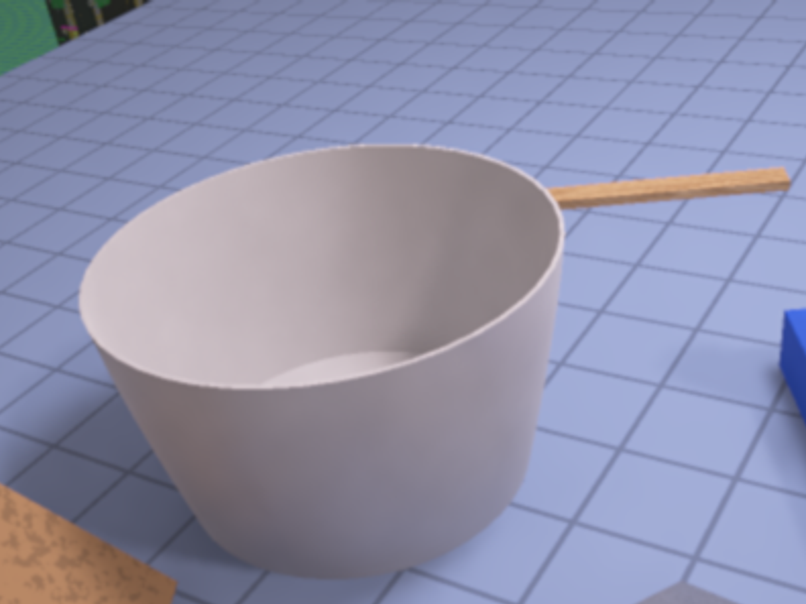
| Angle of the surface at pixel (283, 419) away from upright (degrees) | 7 |
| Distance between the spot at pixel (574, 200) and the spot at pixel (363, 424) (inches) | 11.6 |
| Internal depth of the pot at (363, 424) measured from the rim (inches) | 3.6 |
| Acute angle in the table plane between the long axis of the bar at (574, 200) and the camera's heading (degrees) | 82 |
